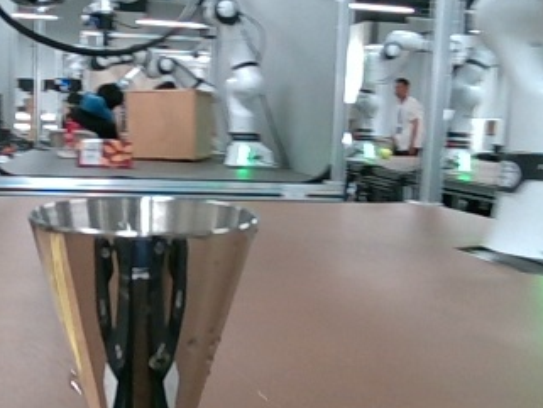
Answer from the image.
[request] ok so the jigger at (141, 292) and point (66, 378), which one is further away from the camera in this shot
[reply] Point (66, 378).
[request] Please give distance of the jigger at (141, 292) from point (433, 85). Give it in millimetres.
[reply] The distance is about 1596 millimetres.
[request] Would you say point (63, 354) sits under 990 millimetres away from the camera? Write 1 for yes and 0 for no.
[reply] 1
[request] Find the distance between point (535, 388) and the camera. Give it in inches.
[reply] 18.9 inches or so.
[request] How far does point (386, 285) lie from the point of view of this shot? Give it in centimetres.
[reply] Roughly 77.6 centimetres.
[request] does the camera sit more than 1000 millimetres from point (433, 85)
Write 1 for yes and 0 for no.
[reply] 1
